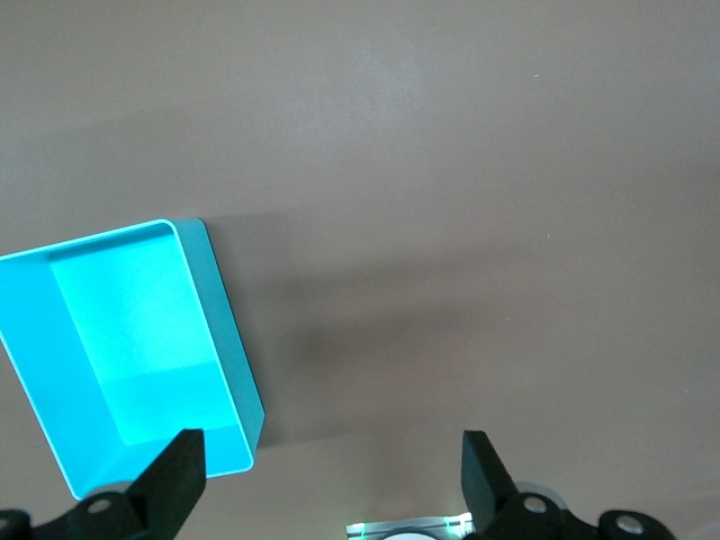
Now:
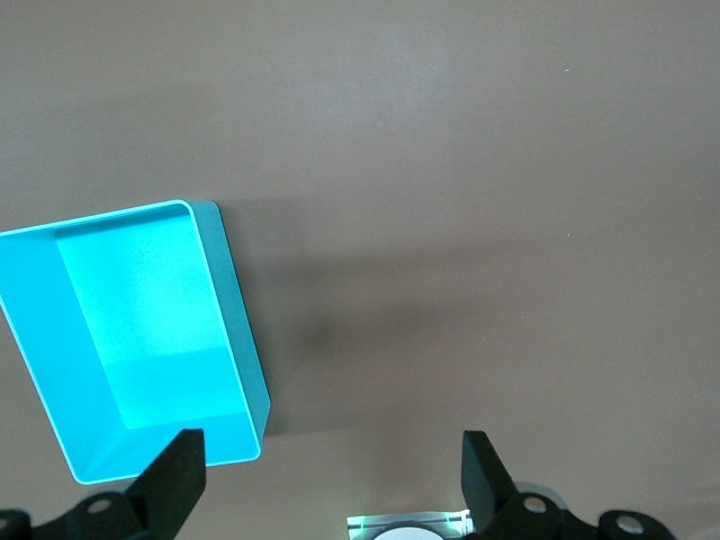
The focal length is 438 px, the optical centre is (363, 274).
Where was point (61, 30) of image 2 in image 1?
[46, 62]
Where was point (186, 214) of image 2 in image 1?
[171, 232]
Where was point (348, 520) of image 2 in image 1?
[347, 528]
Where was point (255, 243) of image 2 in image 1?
[242, 258]
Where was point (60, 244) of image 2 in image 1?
[53, 267]
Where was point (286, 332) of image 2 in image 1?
[276, 343]
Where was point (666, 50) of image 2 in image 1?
[632, 52]
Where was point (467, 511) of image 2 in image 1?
[467, 514]
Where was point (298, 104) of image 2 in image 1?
[276, 121]
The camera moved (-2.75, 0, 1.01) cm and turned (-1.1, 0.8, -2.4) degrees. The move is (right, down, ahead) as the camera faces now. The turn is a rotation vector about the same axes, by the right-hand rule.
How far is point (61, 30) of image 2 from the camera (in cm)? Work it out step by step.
Same point in image 1: (46, 62)
Lens distortion: small
Corrected for the turn = (46, 62) rotated by (1.1, -0.8, 2.4) degrees = (43, 36)
Disparity in x = 43 - 61 = -18 px
Pixels from centre = 43 - 363 = -320 px
Depth = (focal length × move right - pixels from centre × move ahead) / disparity = (438 × (-2.75) - (-320) × 1.01) / (-18) = (-1204.5 - (-323.2)) / (-18) = -881.3 / (-18) = 49.0 cm
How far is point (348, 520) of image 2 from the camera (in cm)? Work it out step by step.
Same point in image 1: (347, 528)
Lens distortion: small
Corrected for the turn = (347, 528) rotated by (1.1, -0.8, 2.4) degrees = (331, 516)
Disparity in x = 331 - 348 = -17 px
Pixels from centre = 331 - 363 = -32 px
Depth = (focal length × move right - pixels from centre × move ahead) / disparity = (438 × (-2.75) - (-32) × 1.01) / (-17) = (-1204.5 - (-32.32)) / (-17) = -1172.18 / (-17) = 69.0 cm
